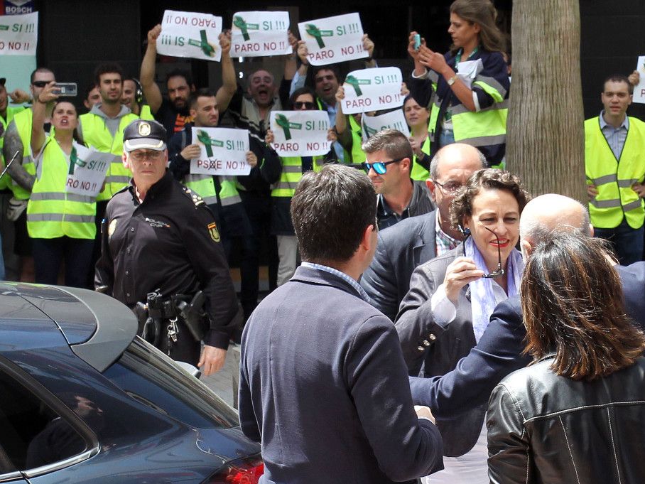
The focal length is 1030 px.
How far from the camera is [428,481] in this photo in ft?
12.1

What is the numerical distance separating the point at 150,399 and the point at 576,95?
386cm

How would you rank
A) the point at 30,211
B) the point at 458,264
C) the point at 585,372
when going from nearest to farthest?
the point at 585,372
the point at 458,264
the point at 30,211

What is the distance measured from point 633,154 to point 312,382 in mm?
6193

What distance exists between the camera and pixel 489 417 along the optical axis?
2431mm

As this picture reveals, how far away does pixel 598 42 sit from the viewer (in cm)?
1100

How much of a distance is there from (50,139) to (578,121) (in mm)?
4008

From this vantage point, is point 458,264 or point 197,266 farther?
point 197,266

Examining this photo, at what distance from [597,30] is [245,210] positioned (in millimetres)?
4818

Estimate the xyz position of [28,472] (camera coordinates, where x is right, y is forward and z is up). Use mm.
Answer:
(-765, 2687, -600)

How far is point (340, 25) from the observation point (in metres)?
8.45

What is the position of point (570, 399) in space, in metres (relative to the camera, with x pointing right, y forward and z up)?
(0.57, 2.34, -0.36)

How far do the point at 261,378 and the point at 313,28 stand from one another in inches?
242

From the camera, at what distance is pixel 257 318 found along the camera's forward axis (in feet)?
8.76

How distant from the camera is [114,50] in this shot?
968cm

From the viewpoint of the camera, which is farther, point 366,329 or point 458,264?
point 458,264

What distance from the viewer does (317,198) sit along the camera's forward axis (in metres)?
2.62

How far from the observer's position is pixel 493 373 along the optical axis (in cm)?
293

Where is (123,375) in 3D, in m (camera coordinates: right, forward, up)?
(-0.57, 2.96, -0.38)

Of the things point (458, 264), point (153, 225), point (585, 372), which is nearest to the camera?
point (585, 372)

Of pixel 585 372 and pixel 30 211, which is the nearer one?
pixel 585 372

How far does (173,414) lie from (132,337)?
0.95 feet

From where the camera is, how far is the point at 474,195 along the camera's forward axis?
356cm
